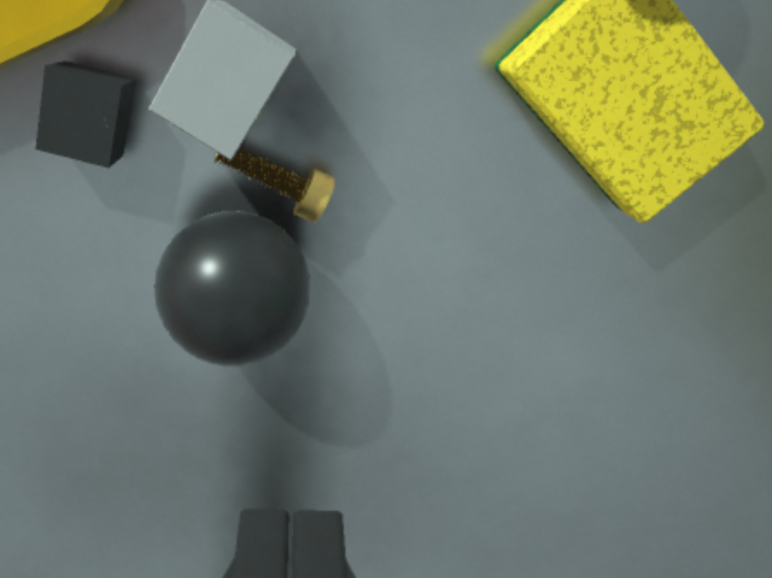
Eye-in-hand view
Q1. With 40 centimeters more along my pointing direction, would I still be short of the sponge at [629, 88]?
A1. nope

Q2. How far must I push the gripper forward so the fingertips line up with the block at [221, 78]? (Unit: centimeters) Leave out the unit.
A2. 17.1

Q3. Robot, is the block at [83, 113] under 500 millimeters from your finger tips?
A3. yep

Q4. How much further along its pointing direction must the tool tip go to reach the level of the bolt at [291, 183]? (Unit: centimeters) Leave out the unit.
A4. 20.5

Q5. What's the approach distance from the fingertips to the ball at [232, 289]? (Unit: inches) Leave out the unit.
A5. 6.1

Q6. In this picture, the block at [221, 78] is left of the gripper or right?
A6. left

